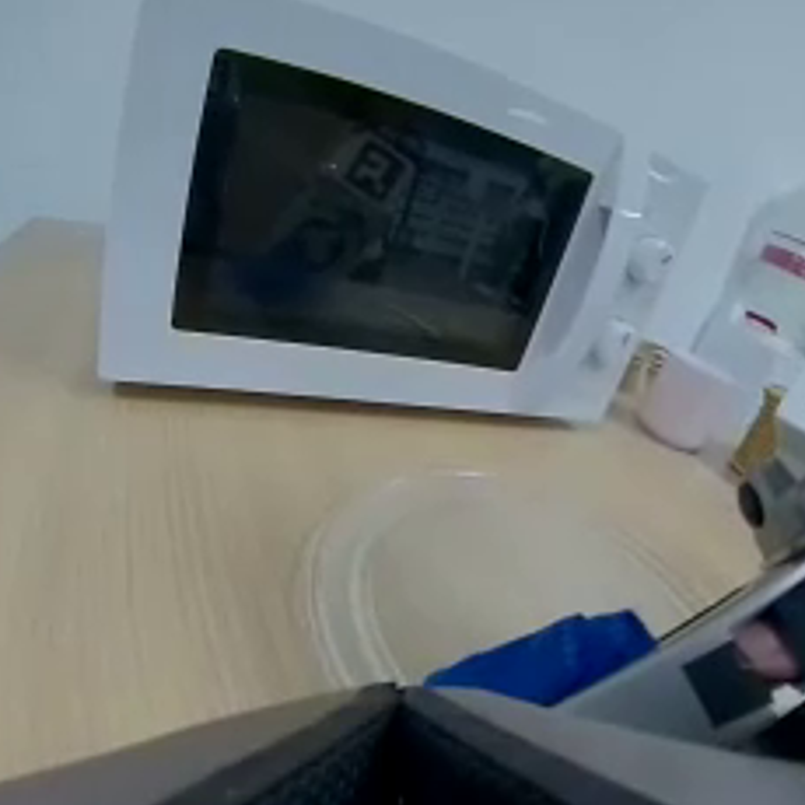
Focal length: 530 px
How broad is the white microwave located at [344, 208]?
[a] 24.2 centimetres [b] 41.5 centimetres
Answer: [a] 24.2 centimetres
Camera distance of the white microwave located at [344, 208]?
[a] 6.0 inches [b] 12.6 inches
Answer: [b] 12.6 inches
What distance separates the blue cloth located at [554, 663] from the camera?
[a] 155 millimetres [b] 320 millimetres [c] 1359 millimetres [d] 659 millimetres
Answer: [a] 155 millimetres
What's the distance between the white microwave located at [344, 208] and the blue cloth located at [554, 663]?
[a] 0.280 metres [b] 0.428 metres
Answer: [a] 0.280 metres
